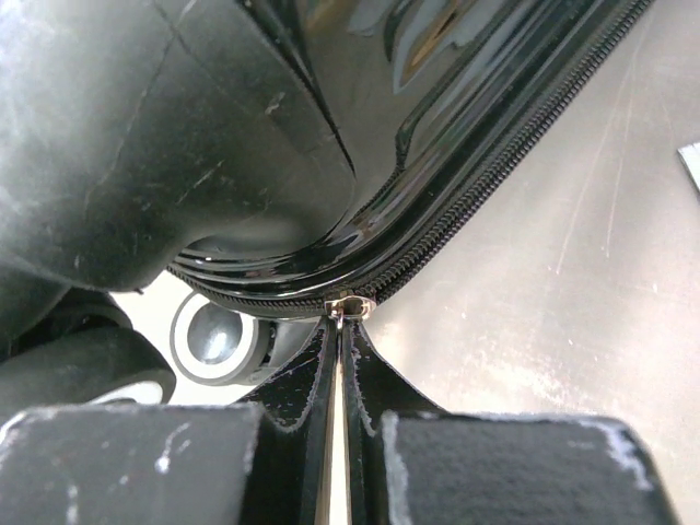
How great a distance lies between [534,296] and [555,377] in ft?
0.146

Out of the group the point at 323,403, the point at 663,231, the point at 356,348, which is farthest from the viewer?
the point at 663,231

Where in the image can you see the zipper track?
(492, 186)

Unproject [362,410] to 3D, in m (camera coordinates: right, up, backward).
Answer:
(0.001, -0.024, -0.070)

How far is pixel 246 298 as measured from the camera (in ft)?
0.505

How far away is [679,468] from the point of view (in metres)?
0.204

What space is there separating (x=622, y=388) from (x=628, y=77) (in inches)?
7.04

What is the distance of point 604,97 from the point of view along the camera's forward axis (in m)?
0.243

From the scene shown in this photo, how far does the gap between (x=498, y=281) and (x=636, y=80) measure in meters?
0.144

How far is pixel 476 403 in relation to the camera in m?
0.226

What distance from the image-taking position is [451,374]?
0.232 meters

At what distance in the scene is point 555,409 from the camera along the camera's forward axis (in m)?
0.218

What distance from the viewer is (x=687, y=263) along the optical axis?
0.716ft

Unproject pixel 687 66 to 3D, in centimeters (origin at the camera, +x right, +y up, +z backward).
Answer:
(19.0, 11.5, -23.6)

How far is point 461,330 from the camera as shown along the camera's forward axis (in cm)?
23.7

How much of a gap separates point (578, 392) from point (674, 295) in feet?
0.235

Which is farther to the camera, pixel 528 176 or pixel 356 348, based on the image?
pixel 528 176

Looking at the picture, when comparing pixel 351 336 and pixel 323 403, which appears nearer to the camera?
pixel 323 403
